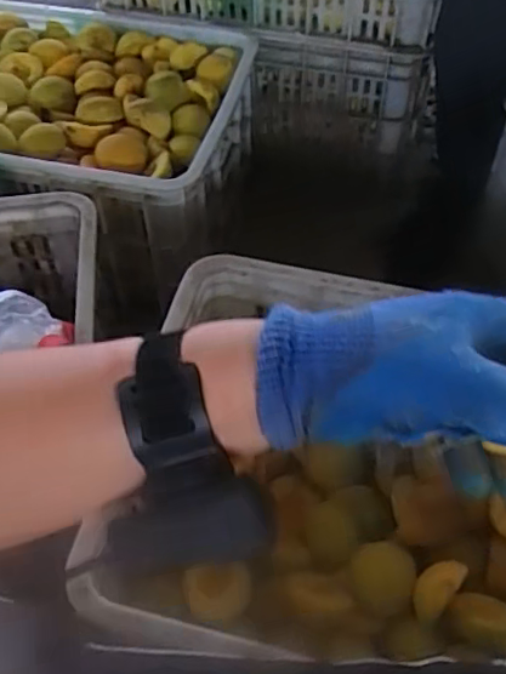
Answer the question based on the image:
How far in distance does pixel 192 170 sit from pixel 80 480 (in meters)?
0.54

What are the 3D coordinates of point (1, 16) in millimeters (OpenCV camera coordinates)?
(-376, -479, 989)

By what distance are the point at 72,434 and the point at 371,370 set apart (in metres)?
0.13

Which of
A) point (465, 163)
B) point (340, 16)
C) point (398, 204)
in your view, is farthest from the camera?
point (398, 204)

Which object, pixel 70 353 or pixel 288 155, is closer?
pixel 70 353

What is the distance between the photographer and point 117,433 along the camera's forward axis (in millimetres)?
309

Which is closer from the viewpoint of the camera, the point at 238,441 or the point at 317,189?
the point at 238,441

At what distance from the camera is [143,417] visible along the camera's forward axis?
0.983 feet

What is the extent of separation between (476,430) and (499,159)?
0.80 metres

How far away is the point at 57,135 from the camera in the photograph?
2.752 feet

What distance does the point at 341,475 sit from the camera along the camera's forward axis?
708 mm

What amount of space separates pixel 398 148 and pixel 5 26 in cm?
63.5

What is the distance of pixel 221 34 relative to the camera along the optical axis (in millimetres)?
970

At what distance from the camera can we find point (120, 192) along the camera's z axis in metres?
0.80

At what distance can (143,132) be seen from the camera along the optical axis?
85.3 cm

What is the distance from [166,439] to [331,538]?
0.45 m

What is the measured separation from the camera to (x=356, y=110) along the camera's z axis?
104.8 cm

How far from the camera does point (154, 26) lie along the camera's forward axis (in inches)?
38.36

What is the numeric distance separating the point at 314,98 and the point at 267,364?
33.70 inches

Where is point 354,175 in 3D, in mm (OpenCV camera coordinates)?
(171, -272, 1140)

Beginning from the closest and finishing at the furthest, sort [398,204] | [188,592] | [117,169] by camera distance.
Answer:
[188,592]
[117,169]
[398,204]

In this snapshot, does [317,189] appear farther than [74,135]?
Yes

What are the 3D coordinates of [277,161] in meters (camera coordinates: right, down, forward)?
(0.042, -0.301, 1.164)
